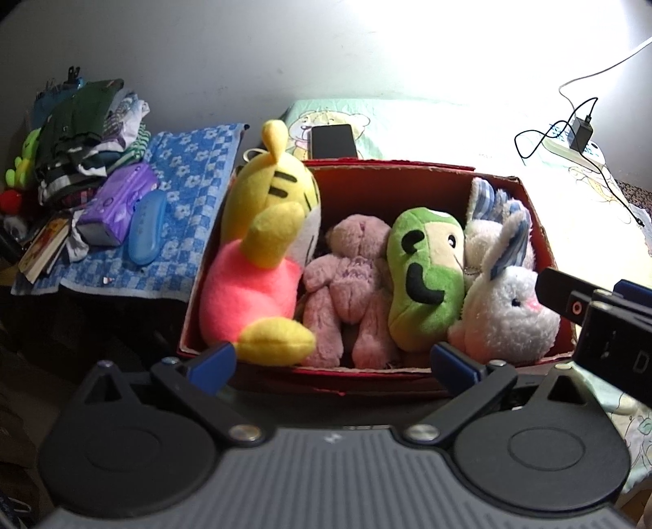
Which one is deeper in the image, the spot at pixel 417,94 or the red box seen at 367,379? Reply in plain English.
My answer is the spot at pixel 417,94.
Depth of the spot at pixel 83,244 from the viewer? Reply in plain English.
Its depth is about 0.388 m.
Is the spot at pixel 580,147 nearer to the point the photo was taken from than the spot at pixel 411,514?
no
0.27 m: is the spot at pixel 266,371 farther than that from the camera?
no
